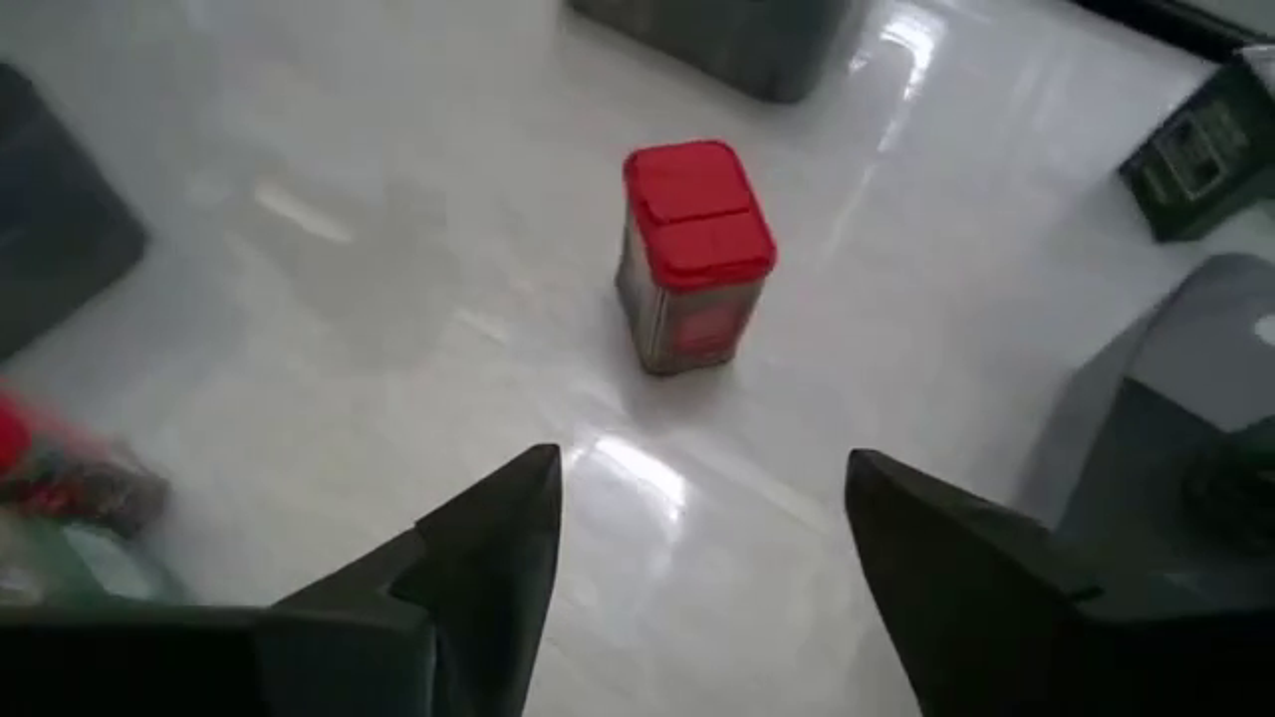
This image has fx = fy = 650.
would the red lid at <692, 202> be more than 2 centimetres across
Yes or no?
Yes
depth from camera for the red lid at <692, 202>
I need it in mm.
241 millimetres
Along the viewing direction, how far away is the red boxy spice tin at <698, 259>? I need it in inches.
9.3 inches
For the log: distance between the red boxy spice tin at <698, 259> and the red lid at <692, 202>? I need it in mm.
23 millimetres
